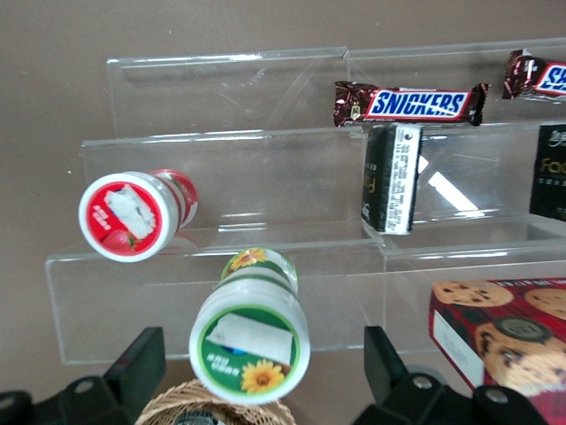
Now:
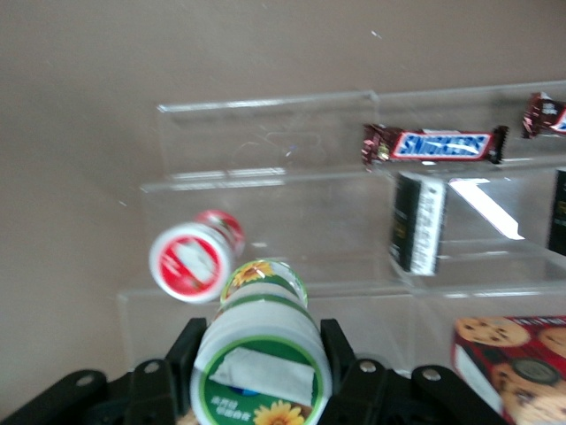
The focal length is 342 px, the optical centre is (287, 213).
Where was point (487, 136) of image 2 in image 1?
[467, 95]
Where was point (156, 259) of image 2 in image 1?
[84, 212]
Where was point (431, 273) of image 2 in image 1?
[405, 232]
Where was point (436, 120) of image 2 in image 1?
[412, 82]
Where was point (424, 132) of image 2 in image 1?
[399, 90]
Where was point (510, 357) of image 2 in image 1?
[494, 316]
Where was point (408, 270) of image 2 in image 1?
[380, 229]
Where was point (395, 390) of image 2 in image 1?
on the gripper
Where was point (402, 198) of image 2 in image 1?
[375, 149]
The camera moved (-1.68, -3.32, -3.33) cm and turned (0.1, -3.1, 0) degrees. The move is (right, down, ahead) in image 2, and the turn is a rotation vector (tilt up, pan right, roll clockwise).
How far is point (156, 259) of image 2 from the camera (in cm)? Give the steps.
In image 1: (84, 212)
Lens distortion: small
Without the rotation = (84, 212) rotated by (-0.1, 3.1, 0) degrees = (108, 213)
Shift in x = 108 - 156 = -48 px
Pixels from centre = 108 - 287 = -179 px
Depth = (focal length * move right - pixels from centre * move ahead) / shift = (342 * (-1.68) - (-179) * (-3.33)) / (-48) = (-574.56 - 596.07) / (-48) = -1170.63 / (-48) = 24.4 cm
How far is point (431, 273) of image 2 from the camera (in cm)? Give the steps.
In image 1: (405, 232)
Lens distortion: small
Without the rotation = (405, 232) rotated by (-0.1, 3.1, 0) degrees = (426, 233)
Shift in y = 233 - 273 = -40 px
Pixels from centre = 233 - 213 = 20 px
Depth = (focal length * move down - pixels from centre * move ahead) / shift = (342 * (-3.32) - 20 * (-3.33)) / (-40) = (-1135.44 - (-66.6)) / (-40) = -1068.84 / (-40) = 26.7 cm
